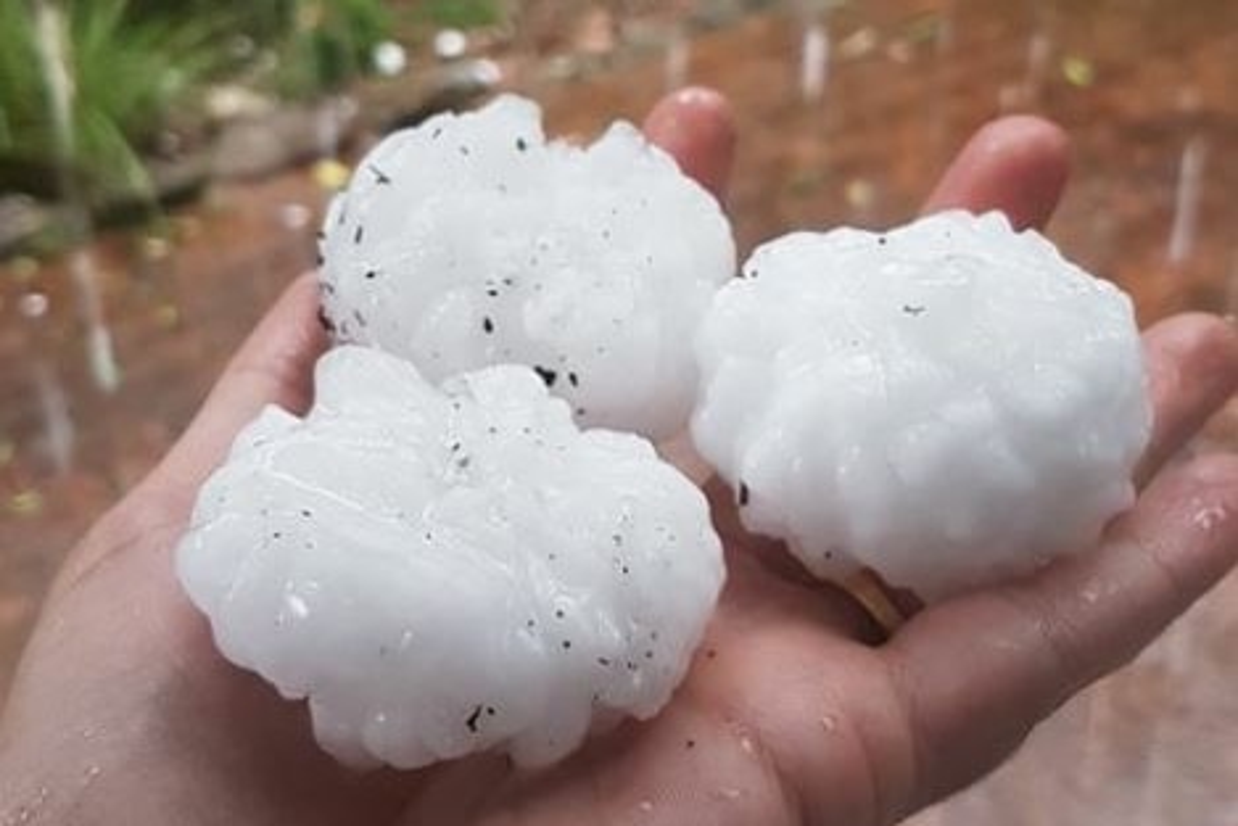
[request] How wide do my fingers need to spread to hold the lumpy ice ball @ (x=452, y=566)? Answer in mm. Tell me briefly.
[reply] The lumpy ice ball @ (x=452, y=566): about 70 mm.
